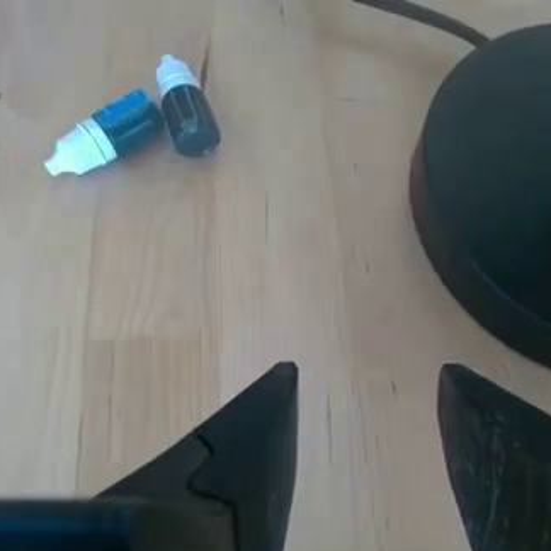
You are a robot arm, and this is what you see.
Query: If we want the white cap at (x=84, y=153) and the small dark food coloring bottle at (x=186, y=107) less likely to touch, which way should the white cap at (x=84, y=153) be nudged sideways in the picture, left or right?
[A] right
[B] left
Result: B
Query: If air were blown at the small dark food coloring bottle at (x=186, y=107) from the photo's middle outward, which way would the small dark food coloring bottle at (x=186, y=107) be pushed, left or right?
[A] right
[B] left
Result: B
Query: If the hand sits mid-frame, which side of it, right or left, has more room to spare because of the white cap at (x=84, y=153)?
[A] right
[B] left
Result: A
